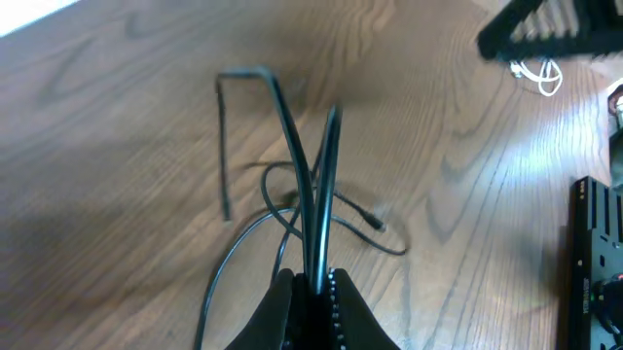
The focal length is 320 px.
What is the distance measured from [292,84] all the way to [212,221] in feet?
0.728

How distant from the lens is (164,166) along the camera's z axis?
0.336 m

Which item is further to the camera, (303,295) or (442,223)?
(442,223)

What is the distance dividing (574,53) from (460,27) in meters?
0.574

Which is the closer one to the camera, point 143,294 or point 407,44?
point 143,294

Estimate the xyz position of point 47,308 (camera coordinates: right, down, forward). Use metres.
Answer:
(-0.217, 0.109, 0.254)

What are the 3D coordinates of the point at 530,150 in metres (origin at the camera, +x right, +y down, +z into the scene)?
(0.341, -0.040, 0.495)

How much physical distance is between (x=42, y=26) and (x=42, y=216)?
25.7 centimetres

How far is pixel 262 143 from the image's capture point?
0.381 meters

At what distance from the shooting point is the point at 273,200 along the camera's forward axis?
1.142ft

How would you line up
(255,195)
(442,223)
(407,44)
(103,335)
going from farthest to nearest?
(407,44)
(442,223)
(255,195)
(103,335)

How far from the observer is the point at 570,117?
0.567 metres

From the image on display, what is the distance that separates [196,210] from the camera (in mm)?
322

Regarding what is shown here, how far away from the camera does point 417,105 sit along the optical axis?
480 mm

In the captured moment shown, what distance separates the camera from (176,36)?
1.413 feet

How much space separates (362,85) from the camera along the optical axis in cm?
47.2

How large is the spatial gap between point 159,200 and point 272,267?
0.435 ft
